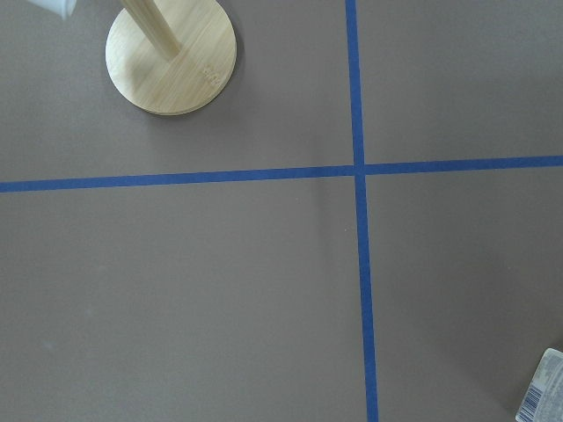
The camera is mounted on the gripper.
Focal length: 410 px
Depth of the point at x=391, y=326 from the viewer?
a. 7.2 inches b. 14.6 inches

b. 14.6 inches

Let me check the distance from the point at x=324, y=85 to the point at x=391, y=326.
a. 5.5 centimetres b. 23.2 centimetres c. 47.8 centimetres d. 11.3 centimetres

b. 23.2 centimetres

